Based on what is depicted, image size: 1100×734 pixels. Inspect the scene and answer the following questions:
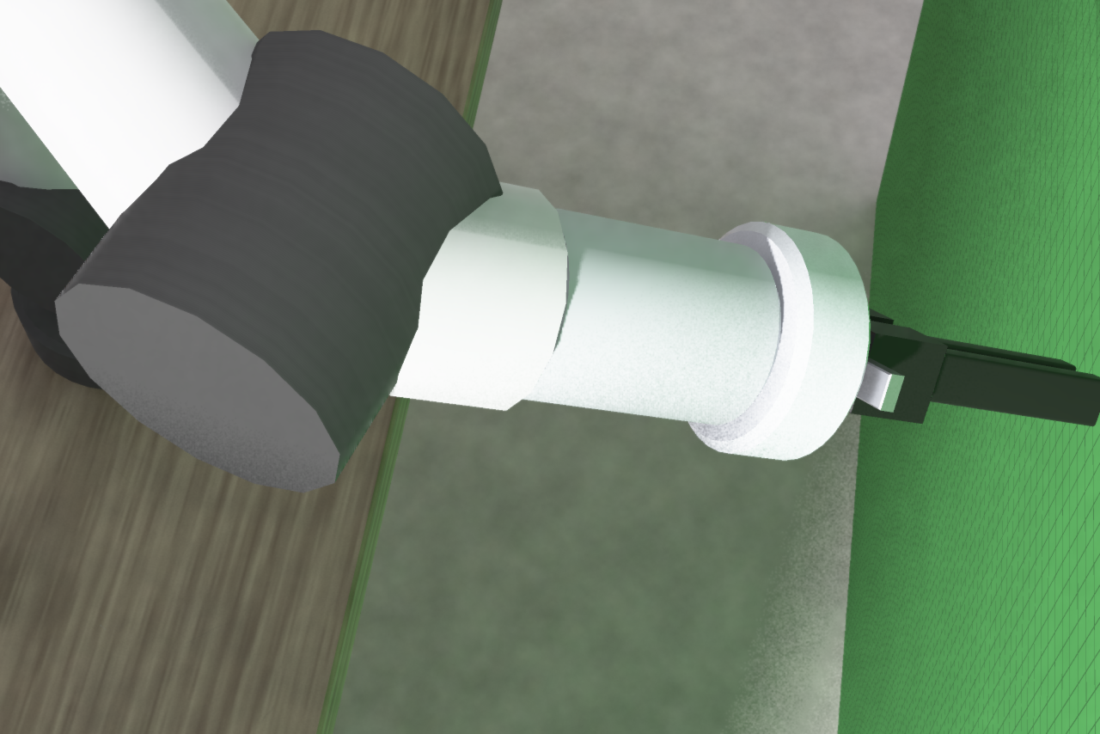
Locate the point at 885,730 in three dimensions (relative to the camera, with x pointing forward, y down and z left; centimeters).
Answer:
(137.2, 28.4, -26.3)

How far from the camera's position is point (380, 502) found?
886 mm

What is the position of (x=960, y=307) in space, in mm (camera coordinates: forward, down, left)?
(1247, -42, -292)

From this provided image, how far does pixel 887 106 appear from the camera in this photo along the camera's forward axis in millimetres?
2197

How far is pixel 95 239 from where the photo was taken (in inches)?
31.89

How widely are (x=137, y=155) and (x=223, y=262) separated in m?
0.051

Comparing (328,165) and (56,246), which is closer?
(328,165)

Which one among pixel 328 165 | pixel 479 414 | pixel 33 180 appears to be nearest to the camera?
pixel 328 165

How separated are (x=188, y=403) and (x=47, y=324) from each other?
45.2 cm

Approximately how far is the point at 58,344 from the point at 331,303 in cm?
48.6

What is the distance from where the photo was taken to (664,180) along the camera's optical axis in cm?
214.0

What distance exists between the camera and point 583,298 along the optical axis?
1.618 ft

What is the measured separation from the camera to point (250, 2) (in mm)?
1052

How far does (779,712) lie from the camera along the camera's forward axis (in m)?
1.776

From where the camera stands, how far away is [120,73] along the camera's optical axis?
0.463 meters

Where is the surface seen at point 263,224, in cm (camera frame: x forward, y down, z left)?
(43.5, -3.5, 7.1)

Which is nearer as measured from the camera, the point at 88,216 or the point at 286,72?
the point at 286,72

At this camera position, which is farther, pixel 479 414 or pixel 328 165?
pixel 479 414

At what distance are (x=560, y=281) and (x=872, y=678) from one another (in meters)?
1.098

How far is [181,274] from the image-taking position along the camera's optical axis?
0.427 m

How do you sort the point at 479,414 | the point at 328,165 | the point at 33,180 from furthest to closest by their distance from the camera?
the point at 479,414 → the point at 33,180 → the point at 328,165

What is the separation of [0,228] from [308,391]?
0.441m

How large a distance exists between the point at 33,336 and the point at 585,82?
1.413m
